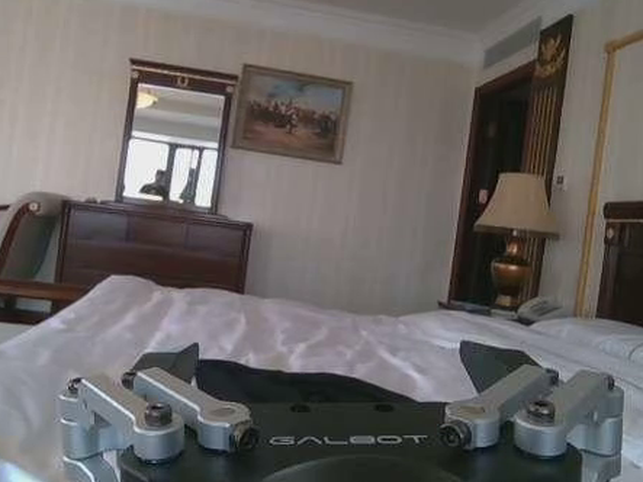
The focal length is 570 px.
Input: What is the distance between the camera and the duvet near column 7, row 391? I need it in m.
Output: 0.743
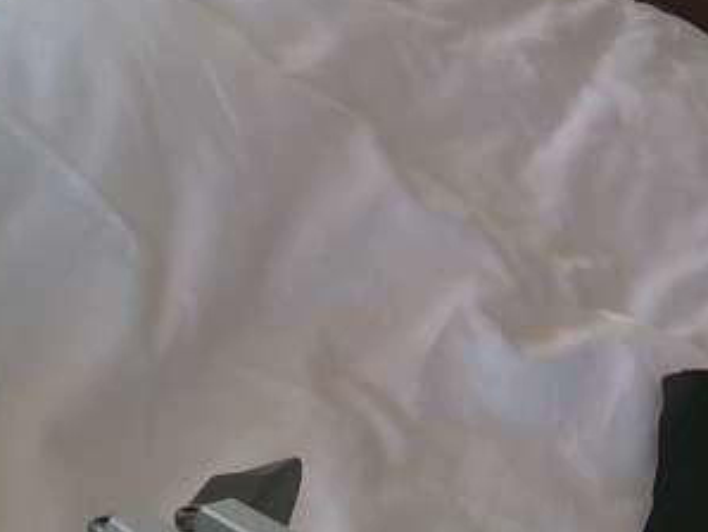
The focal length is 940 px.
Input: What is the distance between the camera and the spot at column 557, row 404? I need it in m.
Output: 0.389
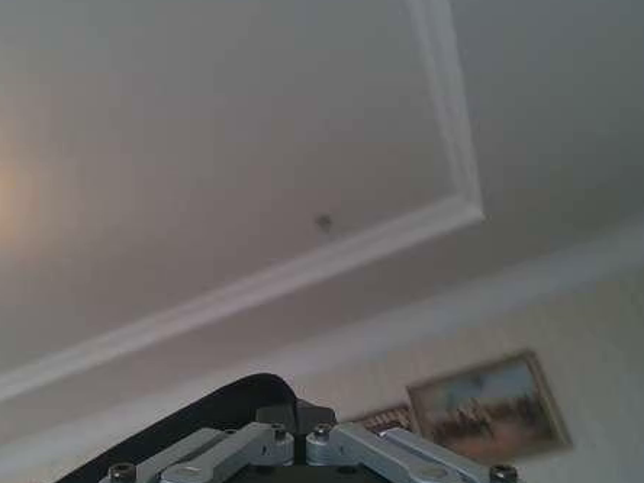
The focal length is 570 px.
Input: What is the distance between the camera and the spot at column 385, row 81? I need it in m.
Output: 2.004
